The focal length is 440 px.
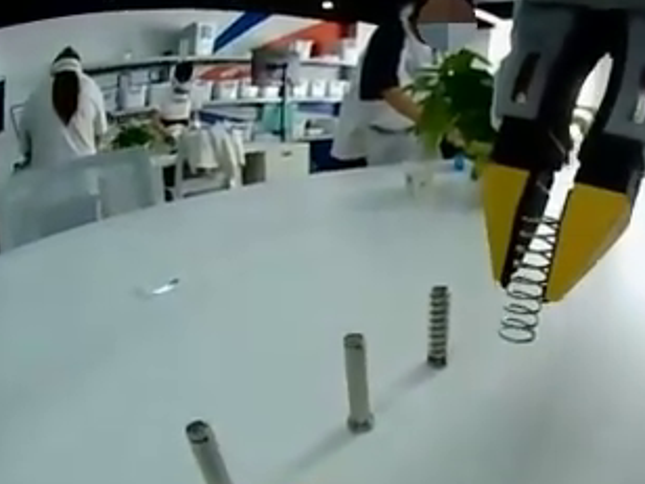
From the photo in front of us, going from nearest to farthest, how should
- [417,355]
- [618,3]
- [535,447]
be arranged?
[618,3] < [535,447] < [417,355]

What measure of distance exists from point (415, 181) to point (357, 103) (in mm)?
803

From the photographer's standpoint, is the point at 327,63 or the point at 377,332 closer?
the point at 377,332

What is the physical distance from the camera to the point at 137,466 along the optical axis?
21.7cm

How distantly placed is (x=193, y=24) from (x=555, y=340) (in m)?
4.578

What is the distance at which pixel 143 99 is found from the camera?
12.693 feet

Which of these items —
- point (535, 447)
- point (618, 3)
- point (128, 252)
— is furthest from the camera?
point (128, 252)

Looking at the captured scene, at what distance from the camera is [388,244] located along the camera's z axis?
606mm

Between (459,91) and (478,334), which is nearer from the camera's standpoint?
(478,334)

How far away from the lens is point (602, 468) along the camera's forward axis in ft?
0.569

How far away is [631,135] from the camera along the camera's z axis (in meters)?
0.127

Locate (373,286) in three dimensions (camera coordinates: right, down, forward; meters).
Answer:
(0.054, 0.046, 0.460)

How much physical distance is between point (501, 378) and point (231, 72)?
450.1cm

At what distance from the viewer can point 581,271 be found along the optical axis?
0.441ft

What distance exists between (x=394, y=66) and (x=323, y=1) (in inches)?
141.45

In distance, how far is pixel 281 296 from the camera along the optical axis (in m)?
0.446

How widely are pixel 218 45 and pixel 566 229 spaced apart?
477.9 cm

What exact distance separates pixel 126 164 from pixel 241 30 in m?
3.871

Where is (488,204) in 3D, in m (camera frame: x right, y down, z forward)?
(0.064, -0.016, 0.163)

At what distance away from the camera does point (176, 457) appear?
0.223 metres

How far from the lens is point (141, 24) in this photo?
147.29 inches

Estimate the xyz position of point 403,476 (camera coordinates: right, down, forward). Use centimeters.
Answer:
(3.5, 11.7, 19.7)

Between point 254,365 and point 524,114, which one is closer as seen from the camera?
point 524,114
